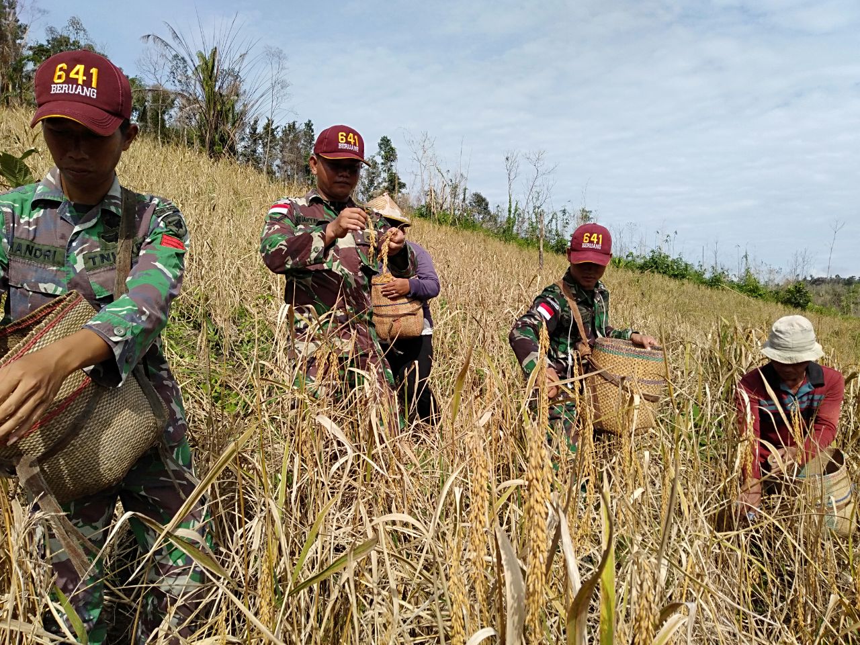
<question>What does the woven straw basket near 624,383 measure across?
A: 34 centimeters
B: 17 centimeters
C: 69 centimeters</question>
<answer>A</answer>
